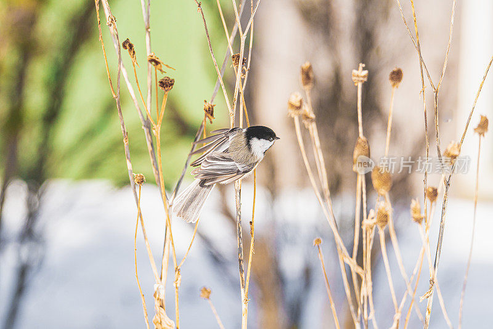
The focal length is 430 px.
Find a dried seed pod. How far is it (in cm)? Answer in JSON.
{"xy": [360, 150], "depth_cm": 41.4}
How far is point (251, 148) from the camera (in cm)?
39.0
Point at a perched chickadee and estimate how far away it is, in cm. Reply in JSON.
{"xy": [222, 165], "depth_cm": 38.0}
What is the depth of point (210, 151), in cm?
39.9
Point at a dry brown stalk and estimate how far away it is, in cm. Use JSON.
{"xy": [356, 239], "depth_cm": 46.6}
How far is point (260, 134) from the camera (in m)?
0.396
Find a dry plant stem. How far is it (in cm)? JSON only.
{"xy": [251, 244], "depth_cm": 40.6}
